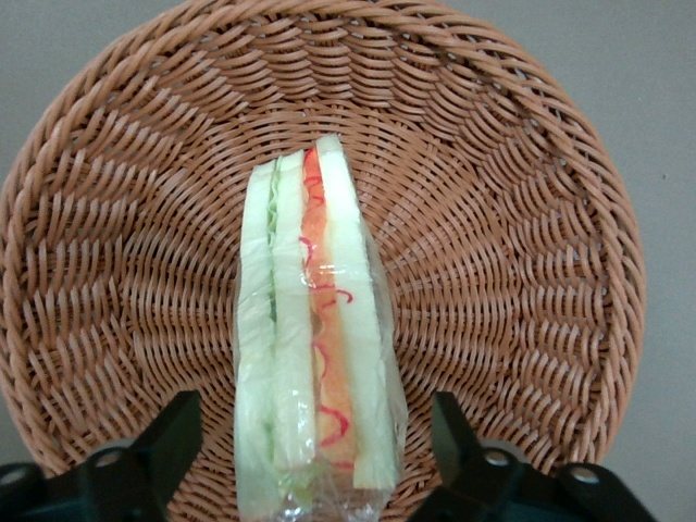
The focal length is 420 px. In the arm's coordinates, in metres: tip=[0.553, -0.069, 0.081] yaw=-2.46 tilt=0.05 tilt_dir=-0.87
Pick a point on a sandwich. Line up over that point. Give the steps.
Sandwich: pixel (309, 349)
Going straight down, the gripper lands at: (319, 401)
Offset right in the picture ≈ -0.001 m
Offset up in the picture ≈ 0.029 m
Picture right, in the arm's axes = (cos(yaw), sin(yaw)) = (cos(-2.46), sin(-2.46)) = (-0.777, -0.630)
Picture up, in the arm's axes = (-sin(yaw), cos(yaw)) = (0.630, -0.777)
Move = offset right · picture right + offset up · picture up = -0.001 · (-0.777, -0.630) + 0.029 · (0.630, -0.777) = (0.019, -0.022) m
Target = tip + move = (0.553, -0.069) + (0.019, -0.022) = (0.572, -0.091) m
Distance to move = √(0.019² + (-0.022)²) = 0.029 m
Lined up before the move (within 0.02 m)? 0.029 ≥ 0.02, so no
